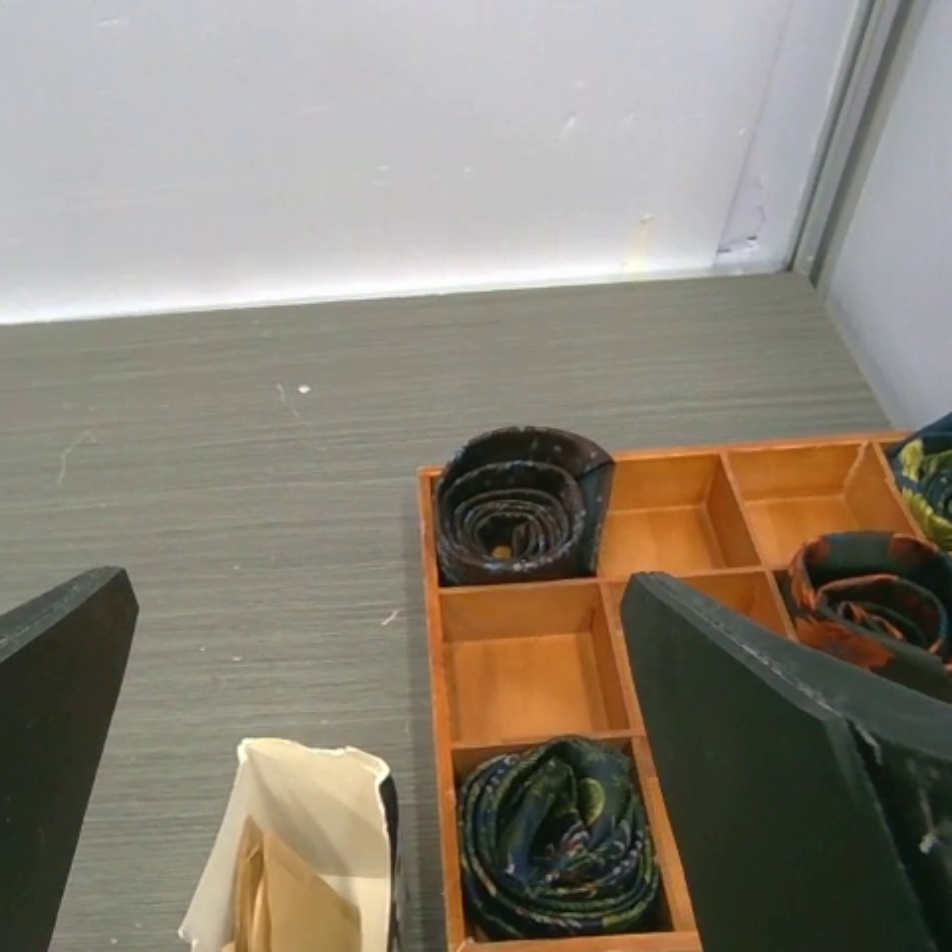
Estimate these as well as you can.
Query: Along the gripper's forward direction, how far do the fingertips have left to the orange tray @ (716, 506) (m)?
Result: 0.223 m
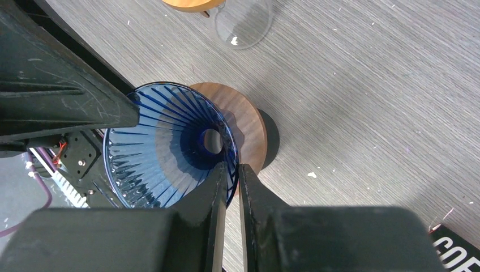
Query: Along the gripper's forward direction, how far do the fingertips have left to the wooden disc @ (237, 107) (m)?
Result: 0.061 m
